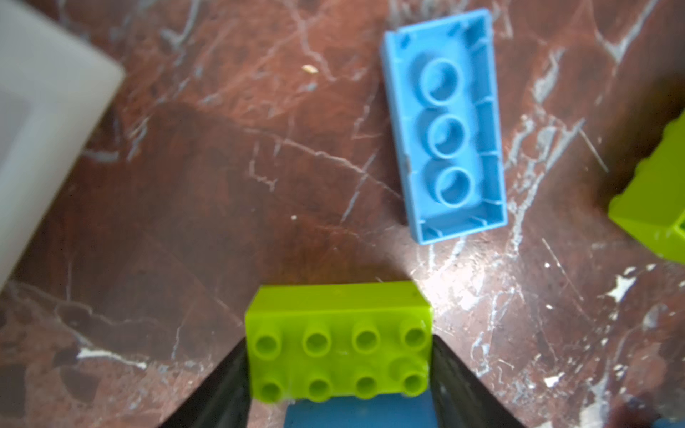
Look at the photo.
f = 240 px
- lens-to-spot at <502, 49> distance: 9 cm
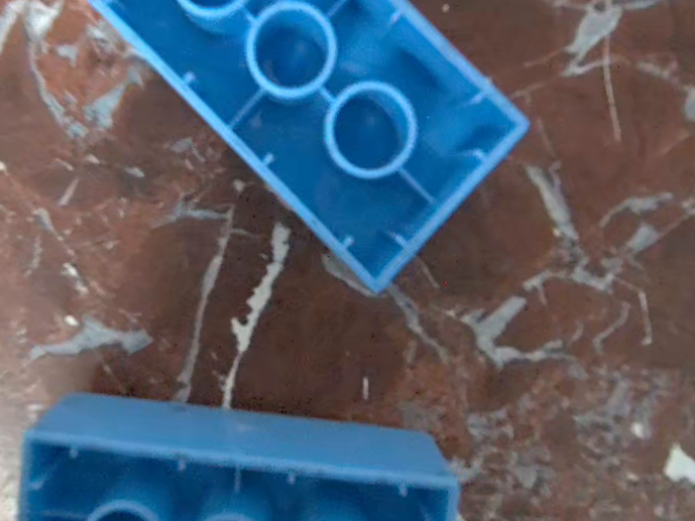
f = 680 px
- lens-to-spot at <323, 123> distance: 11 cm
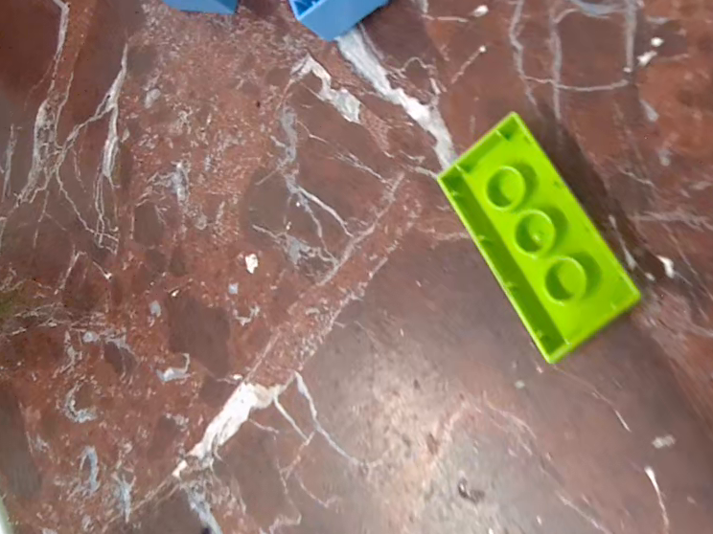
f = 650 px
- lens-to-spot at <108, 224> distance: 29 cm
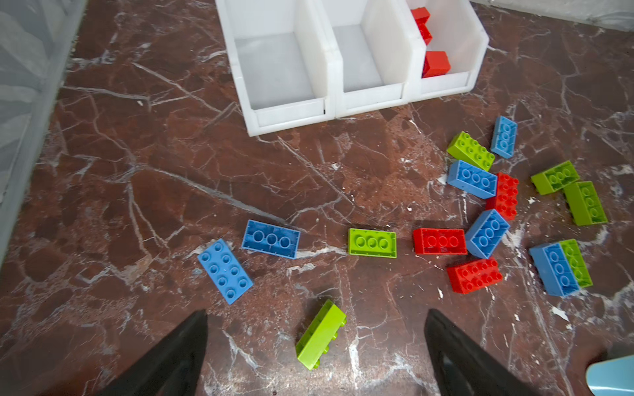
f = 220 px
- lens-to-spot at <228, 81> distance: 33 cm
